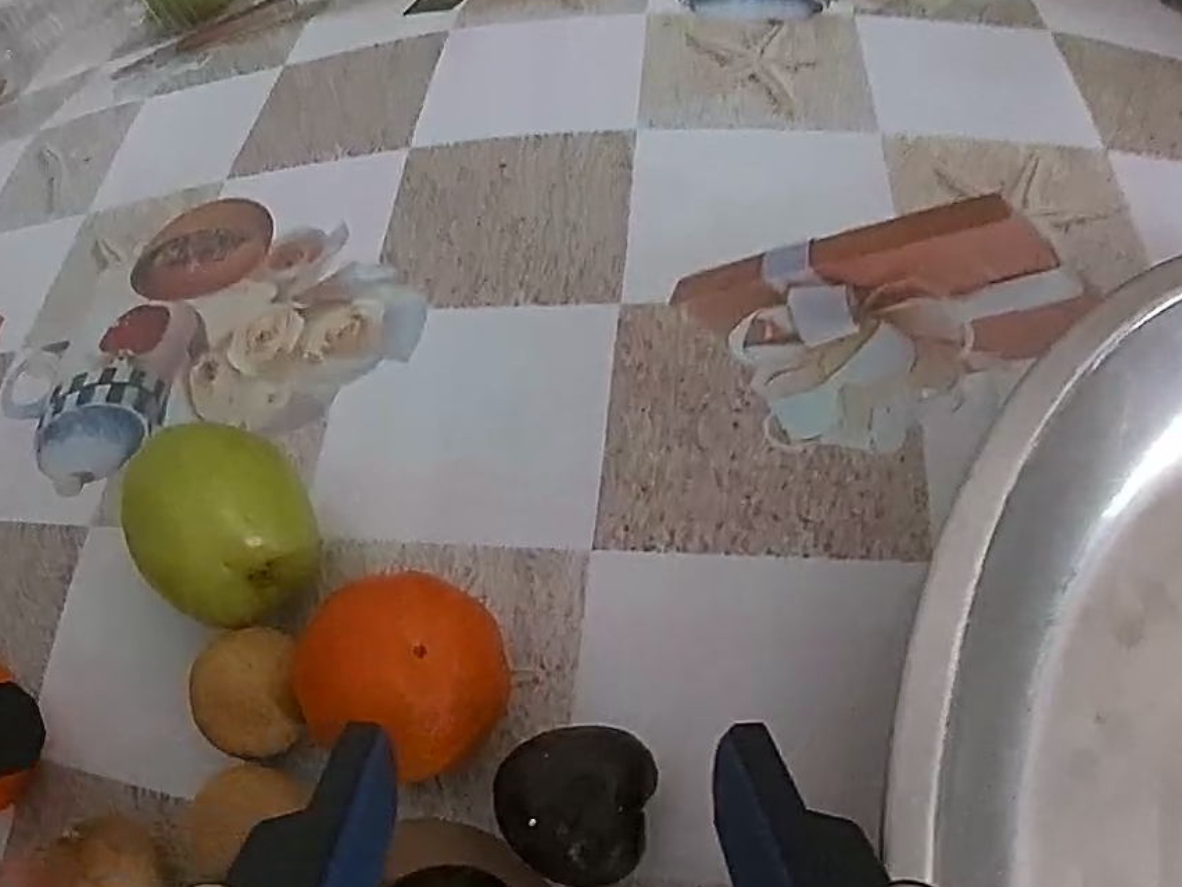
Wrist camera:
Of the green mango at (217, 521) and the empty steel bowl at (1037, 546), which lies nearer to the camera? the empty steel bowl
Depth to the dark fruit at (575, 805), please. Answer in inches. 5.0 inches
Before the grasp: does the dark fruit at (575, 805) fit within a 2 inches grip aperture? yes
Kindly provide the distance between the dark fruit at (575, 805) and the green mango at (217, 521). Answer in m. 0.082 meters
